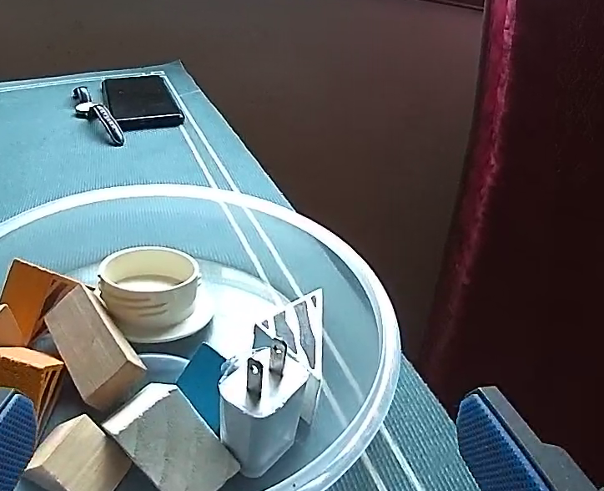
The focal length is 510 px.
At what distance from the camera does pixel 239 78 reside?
80.4 centimetres

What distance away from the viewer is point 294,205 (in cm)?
88.7

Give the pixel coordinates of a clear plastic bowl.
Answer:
(354, 288)

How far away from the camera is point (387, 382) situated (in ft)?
0.630

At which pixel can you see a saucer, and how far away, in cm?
(180, 332), 23.4 cm

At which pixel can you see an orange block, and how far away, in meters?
[25,293], 0.231 meters

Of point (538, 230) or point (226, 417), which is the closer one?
point (226, 417)

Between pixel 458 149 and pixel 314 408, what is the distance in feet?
2.155

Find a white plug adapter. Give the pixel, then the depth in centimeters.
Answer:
[264, 406], 16.8 centimeters

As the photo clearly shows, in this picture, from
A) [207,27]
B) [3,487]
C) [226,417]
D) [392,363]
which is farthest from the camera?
[207,27]

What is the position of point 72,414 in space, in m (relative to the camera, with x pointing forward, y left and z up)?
(0.197, 0.097, -0.073)

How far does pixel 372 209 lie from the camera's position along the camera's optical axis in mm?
860

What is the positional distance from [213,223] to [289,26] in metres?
0.546

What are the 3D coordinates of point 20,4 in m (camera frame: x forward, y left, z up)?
(0.811, 0.537, 0.473)

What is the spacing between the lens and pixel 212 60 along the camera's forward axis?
79.8 centimetres

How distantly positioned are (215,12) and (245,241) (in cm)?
58.9

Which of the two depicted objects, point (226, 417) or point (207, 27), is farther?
point (207, 27)

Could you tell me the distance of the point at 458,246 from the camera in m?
0.636

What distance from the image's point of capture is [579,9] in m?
0.401

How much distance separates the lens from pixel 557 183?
0.476m

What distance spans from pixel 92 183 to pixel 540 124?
0.419m
